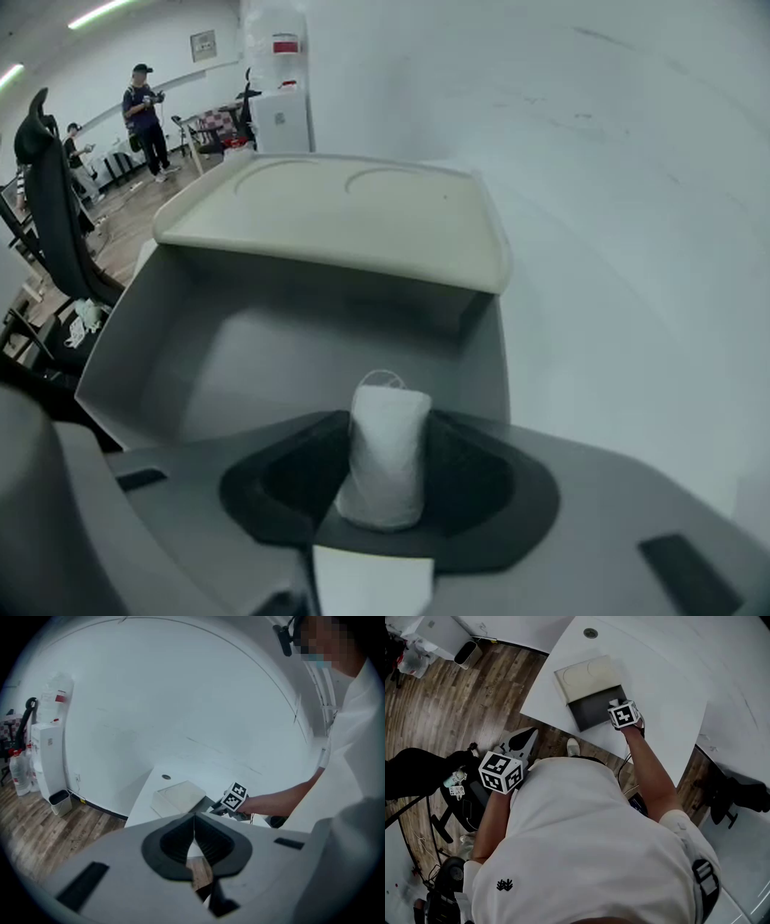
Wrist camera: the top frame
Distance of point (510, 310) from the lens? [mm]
approx. 183 millimeters

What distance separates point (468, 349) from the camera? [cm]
approx. 13.0 centimeters

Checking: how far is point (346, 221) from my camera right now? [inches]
approx. 4.5 inches

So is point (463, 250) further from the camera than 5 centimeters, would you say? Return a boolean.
true

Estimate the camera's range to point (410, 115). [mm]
approx. 444 millimeters

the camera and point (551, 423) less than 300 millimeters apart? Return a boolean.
true

